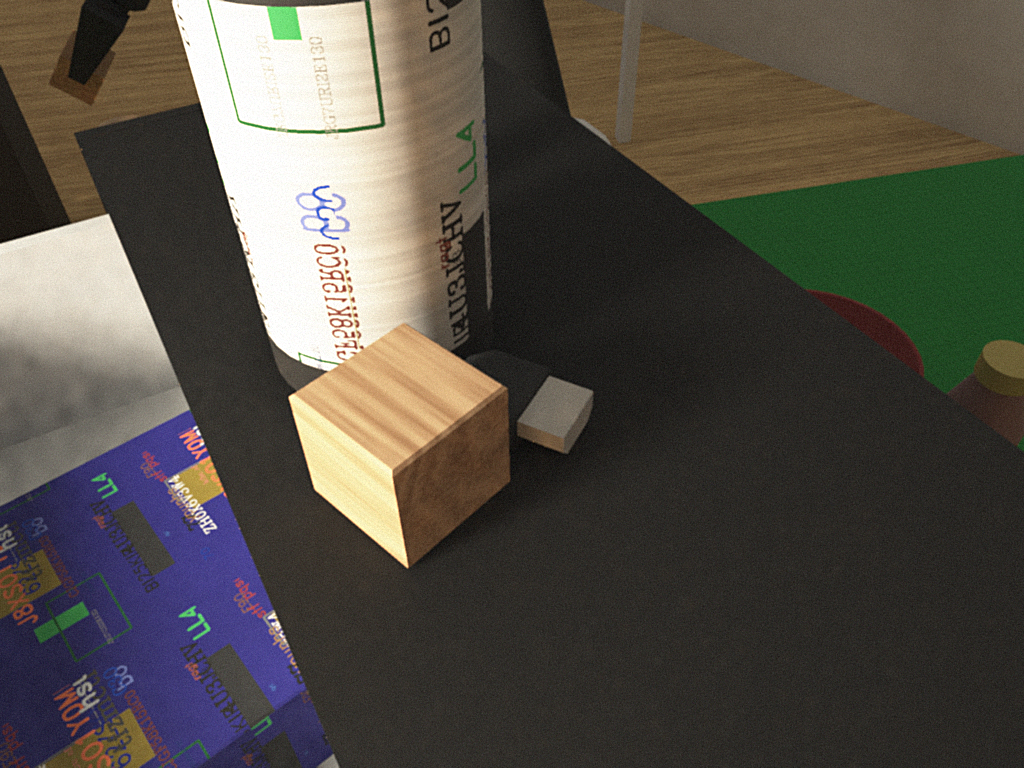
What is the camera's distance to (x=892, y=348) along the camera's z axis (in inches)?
24.63

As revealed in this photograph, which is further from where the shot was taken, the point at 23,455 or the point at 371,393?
the point at 23,455

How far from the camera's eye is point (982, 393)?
1.490 ft

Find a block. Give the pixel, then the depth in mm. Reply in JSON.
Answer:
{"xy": [405, 440], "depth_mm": 182}

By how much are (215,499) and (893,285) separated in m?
0.615

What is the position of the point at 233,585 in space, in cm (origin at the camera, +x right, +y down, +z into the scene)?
(-9.6, 7.0, 29.1)

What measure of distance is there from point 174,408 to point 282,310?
23.6 cm

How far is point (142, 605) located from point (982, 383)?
1.375ft

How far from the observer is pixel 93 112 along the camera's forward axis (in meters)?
2.925

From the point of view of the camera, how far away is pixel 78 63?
76.8 cm

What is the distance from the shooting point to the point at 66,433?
16.35 inches

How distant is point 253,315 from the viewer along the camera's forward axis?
0.884 ft

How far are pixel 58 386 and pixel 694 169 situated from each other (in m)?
2.421

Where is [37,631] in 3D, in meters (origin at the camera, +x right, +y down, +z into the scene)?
(-0.158, 0.082, 0.279)

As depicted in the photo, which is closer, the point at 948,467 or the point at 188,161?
the point at 948,467

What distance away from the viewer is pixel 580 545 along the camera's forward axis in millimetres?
205

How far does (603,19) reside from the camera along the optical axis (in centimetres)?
345.6

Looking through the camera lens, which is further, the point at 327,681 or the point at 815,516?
the point at 815,516
